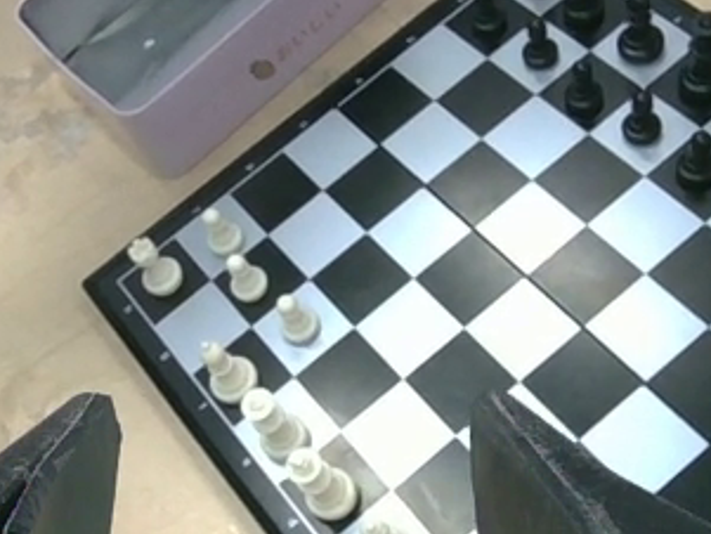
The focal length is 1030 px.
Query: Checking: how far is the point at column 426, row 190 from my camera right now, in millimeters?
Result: 441 mm.
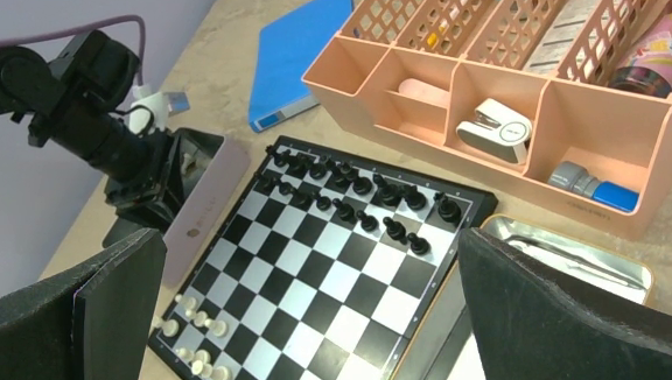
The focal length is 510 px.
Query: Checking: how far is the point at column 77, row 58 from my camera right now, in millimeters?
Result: 485 mm.
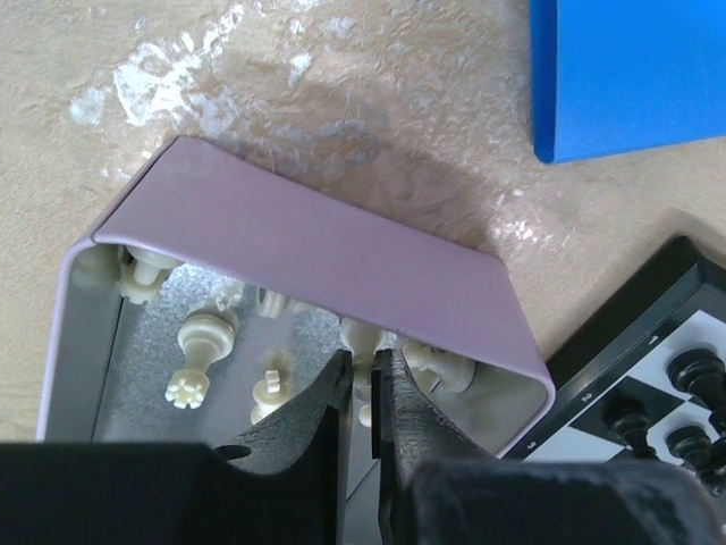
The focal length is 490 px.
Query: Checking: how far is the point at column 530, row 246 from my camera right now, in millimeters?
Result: 151 mm.
